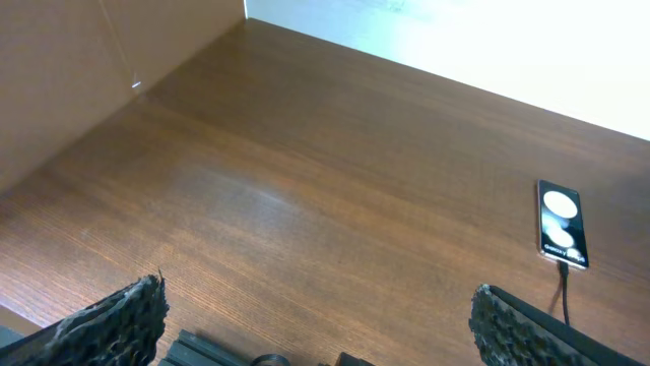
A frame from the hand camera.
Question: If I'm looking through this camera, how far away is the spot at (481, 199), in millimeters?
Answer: About 572 millimeters

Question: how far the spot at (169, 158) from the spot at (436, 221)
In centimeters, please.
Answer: About 45.4 centimeters

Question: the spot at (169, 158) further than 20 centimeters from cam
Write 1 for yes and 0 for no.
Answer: 1

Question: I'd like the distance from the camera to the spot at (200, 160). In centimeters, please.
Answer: About 55.8 centimeters

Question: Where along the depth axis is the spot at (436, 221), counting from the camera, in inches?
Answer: About 21.0 inches

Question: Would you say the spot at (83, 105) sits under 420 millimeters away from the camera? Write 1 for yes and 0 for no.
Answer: 0

